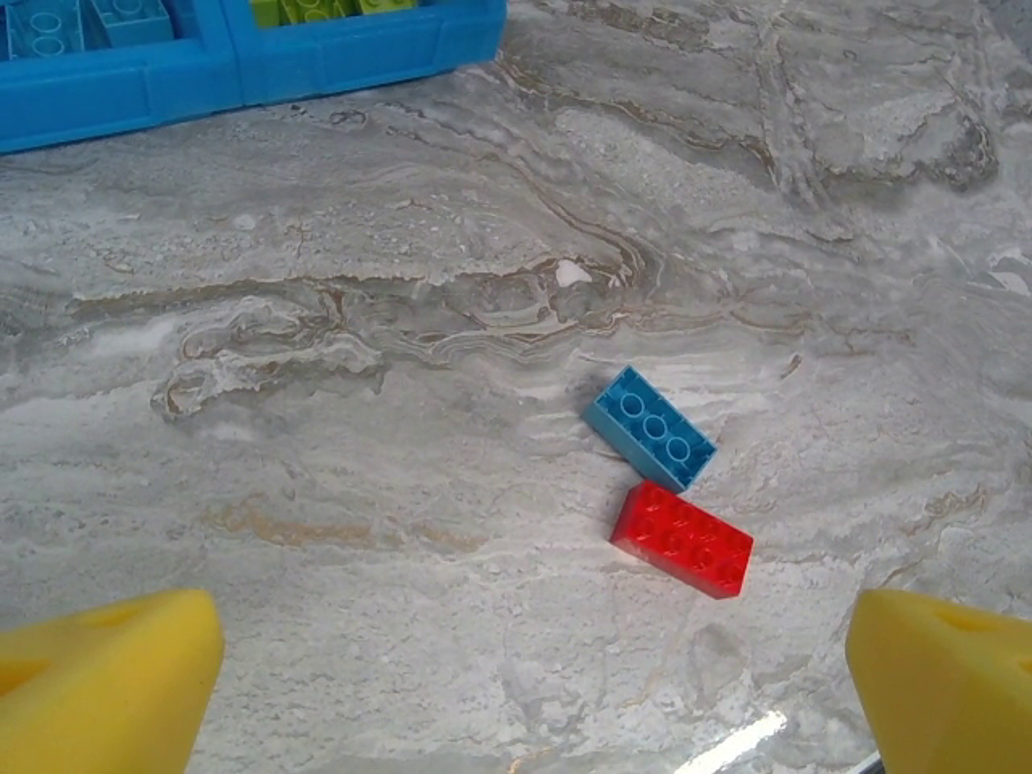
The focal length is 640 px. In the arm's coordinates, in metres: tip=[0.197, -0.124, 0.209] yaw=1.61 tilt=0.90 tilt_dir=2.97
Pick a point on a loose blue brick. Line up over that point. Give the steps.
Loose blue brick: pixel (650, 429)
Where the gripper would land: (411, 656)
Gap right in the image ~ 0.113 m
Gap up in the image ~ 0.111 m
Image right, in the arm's axes = (cos(yaw), sin(yaw)) = (cos(1.61), sin(1.61)) = (-0.039, 0.999)
Image up, in the arm's axes = (-sin(yaw), cos(yaw)) = (-0.999, -0.039)
Move = gap right * image right + gap up * image up = 0.113 * (-0.039, 0.999) + 0.111 * (-0.999, -0.039) = (-0.115, 0.109) m
Target = tip + move = (0.197, -0.124) + (-0.115, 0.109) = (0.082, -0.015) m
Length of the move = sqrt((-0.115)**2 + 0.109**2) = 0.158 m
Lined up before the move (within 0.02 m)? 0.158 >= 0.02, so no
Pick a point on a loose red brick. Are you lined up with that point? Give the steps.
Loose red brick: pixel (681, 539)
Where the gripper would land: (411, 656)
Gap right in the image ~ 0.123 m
Gap up in the image ~ 0.053 m
Image right, in the arm's axes = (cos(yaw), sin(yaw)) = (cos(1.61), sin(1.61)) = (-0.039, 0.999)
Image up, in the arm's axes = (-sin(yaw), cos(yaw)) = (-0.999, -0.039)
Move = gap right * image right + gap up * image up = 0.123 * (-0.039, 0.999) + 0.053 * (-0.999, -0.039) = (-0.058, 0.121) m
Target = tip + move = (0.197, -0.124) + (-0.058, 0.121) = (0.139, -0.003) m
Length of the move = sqrt((-0.058)**2 + 0.121**2) = 0.134 m
Lined up (within 0.02 m)? 0.134 >= 0.02, so no
